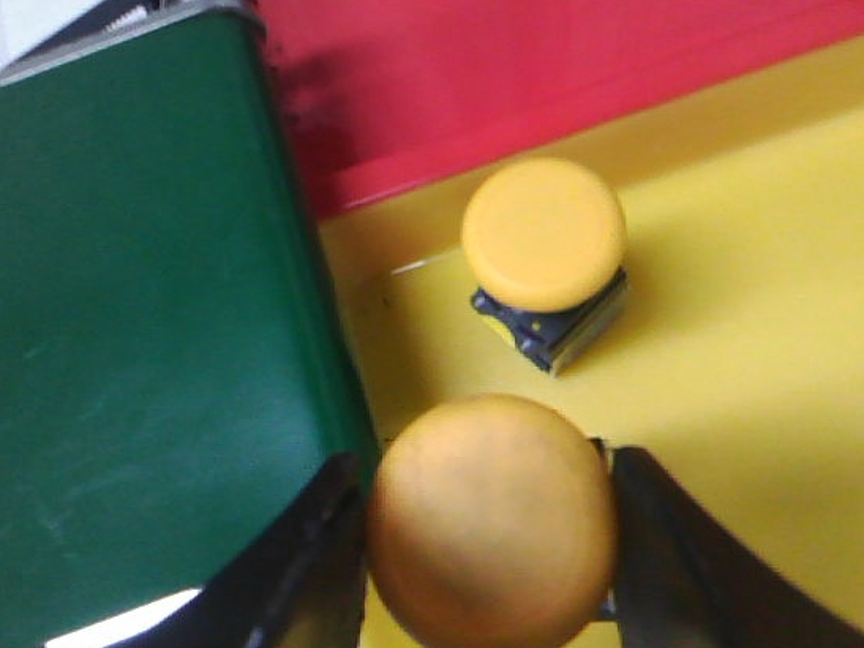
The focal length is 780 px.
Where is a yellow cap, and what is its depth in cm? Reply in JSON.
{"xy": [544, 229], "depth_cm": 18.0}
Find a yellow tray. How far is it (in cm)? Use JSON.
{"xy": [800, 353], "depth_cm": 23.8}
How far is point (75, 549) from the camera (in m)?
0.178
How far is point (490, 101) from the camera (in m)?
0.279
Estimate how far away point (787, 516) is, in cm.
22.5
